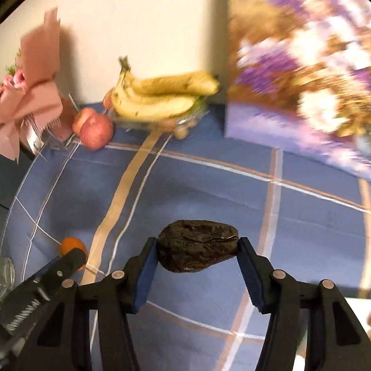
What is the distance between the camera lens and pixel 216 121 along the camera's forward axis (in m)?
0.319

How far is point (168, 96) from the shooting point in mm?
277

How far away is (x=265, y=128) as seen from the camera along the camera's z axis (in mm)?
250

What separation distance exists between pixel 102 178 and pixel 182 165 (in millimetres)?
149

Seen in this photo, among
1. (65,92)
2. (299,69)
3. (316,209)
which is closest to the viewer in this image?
(299,69)

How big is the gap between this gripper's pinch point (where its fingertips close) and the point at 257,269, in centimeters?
5.7

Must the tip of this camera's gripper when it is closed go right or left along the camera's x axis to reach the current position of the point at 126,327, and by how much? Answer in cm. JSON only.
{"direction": "left", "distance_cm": 3.3}

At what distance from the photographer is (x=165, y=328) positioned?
0.169 m

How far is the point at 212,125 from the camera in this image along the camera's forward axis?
0.315 metres

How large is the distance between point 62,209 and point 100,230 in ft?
0.391

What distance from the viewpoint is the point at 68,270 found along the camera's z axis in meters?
0.103

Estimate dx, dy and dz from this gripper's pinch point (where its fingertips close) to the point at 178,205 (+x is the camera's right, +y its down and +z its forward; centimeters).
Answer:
(-2.0, -1.6, 12.1)

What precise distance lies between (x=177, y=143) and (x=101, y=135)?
6.08 inches

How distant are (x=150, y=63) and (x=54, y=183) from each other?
329 mm

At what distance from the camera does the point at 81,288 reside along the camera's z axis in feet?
0.215

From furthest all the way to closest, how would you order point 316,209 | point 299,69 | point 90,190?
1. point 90,190
2. point 316,209
3. point 299,69

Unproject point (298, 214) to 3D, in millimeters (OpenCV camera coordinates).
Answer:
(160, 40, 209)

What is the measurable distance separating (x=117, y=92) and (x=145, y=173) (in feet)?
0.572

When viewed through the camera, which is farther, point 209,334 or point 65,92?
point 65,92

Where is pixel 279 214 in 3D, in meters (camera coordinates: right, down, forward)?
(0.130, 0.039, 0.215)

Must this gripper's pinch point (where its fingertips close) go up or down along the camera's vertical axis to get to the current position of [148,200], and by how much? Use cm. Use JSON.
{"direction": "up", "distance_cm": 2.2}

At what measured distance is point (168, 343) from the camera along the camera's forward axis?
0.158 m

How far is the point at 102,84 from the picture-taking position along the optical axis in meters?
0.356

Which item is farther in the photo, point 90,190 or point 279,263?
point 90,190

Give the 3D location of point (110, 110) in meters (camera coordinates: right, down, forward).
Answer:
(-0.151, -0.152, 0.306)

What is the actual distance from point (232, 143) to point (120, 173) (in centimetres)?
20.0
